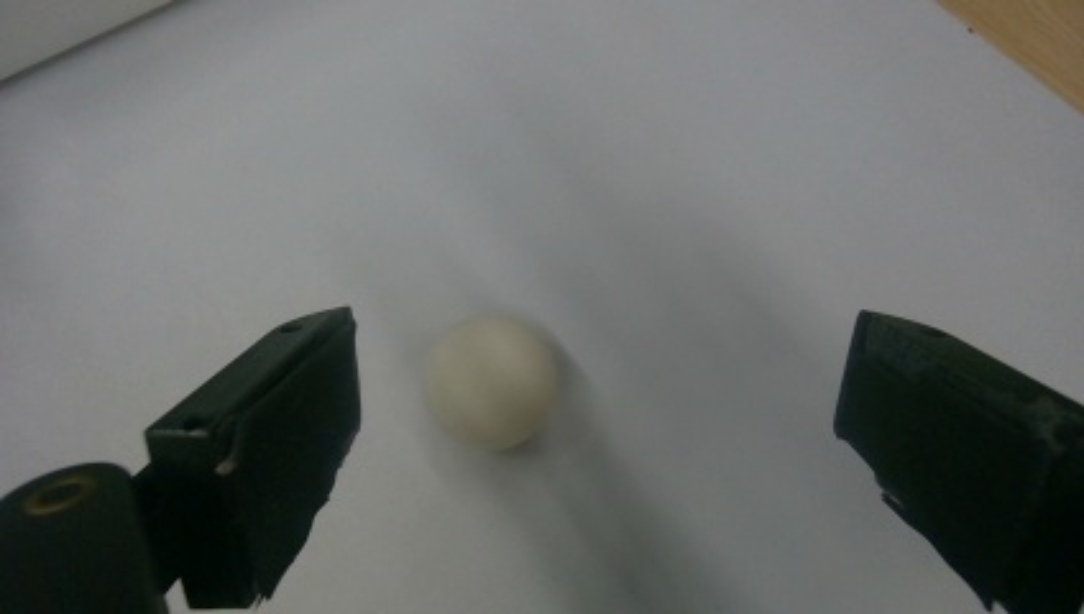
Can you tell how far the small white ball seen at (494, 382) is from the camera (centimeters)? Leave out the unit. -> 15.1
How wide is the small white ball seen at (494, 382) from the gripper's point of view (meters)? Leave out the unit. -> 0.039
